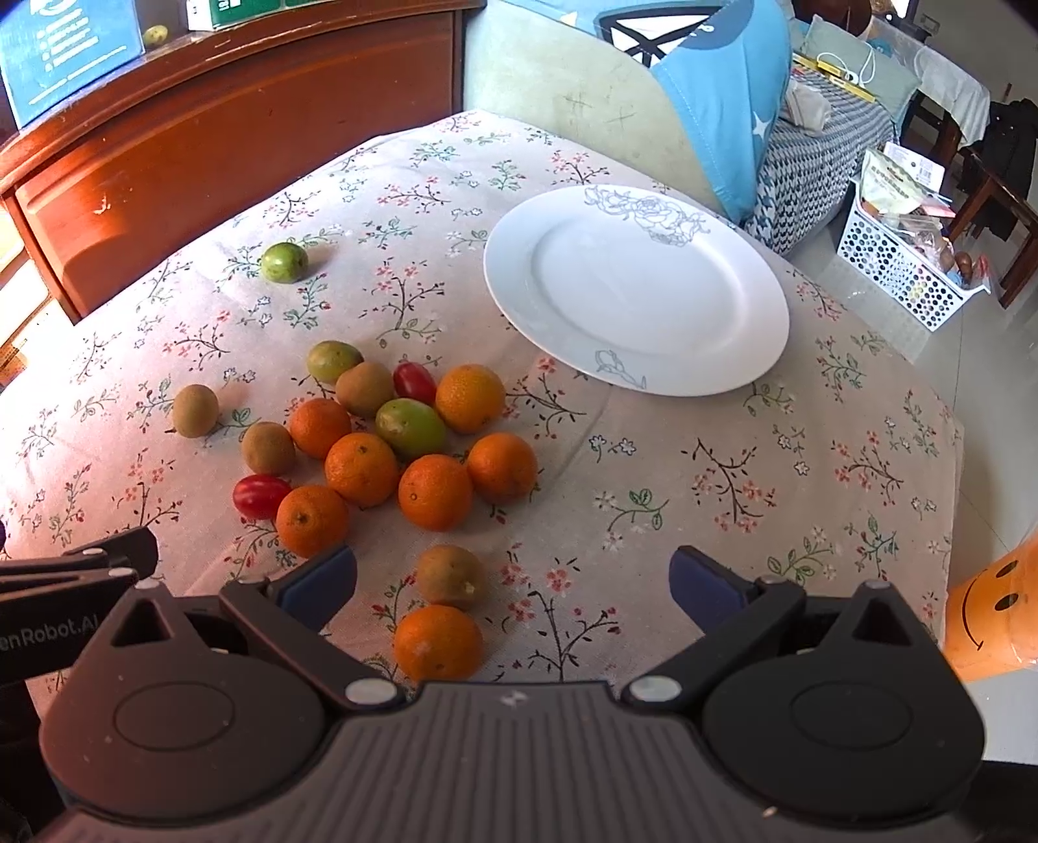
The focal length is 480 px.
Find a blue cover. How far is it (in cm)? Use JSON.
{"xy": [708, 83], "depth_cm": 27.5}
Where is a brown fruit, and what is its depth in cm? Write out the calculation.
Position in the image: (451, 576)
Edges: (416, 569), (485, 581)
Size in pixels = sqrt((485 - 416)**2 + (581 - 569)**2) = 70 px
True size ~ 2.7 cm
Depth = focal length * true size / size in pixels = 480 * 2.7 / 70 = 18.5 cm
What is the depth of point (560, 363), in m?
0.263
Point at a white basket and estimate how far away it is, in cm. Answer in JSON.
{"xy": [902, 266], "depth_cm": 82.0}
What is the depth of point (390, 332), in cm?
27.3
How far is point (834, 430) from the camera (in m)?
0.251
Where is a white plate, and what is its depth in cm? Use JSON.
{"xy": [636, 290], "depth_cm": 29.3}
